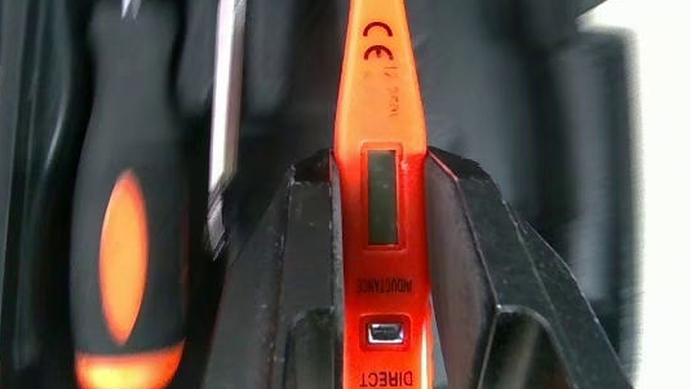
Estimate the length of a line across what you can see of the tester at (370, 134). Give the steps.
Physical span ≈ 1.6 cm
Edges: (334, 135), (424, 133)
Span in the image = √((424 − 334)² + (135 − 133)²) = 90 px
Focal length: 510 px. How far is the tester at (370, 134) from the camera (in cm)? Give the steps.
Distance = focal length × physical span / span in the image = 510 × 1.6 / 90 = 9.1 cm
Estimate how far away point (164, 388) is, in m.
0.105
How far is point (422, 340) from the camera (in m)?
0.086
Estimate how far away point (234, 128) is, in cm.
11.4
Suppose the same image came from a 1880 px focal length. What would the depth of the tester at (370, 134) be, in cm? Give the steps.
Distance = focal length × physical span / span in the image = 1880 × 1.6 / 90 = 33.4 cm
